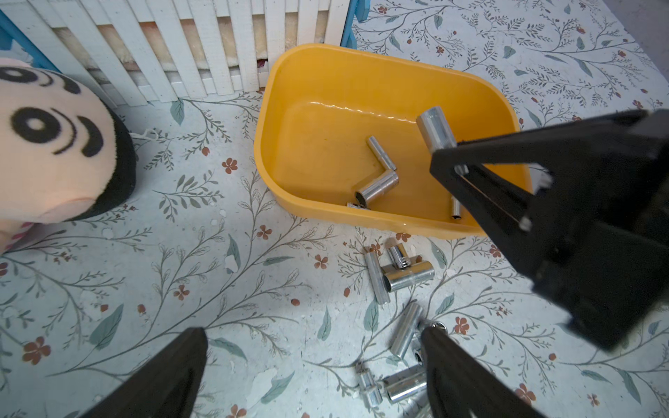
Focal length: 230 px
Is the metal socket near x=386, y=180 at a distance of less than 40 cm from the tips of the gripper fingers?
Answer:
yes
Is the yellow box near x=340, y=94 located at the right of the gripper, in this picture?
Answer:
yes
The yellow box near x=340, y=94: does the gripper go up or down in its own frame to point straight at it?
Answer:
up
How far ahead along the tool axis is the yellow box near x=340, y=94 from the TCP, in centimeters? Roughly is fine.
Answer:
24
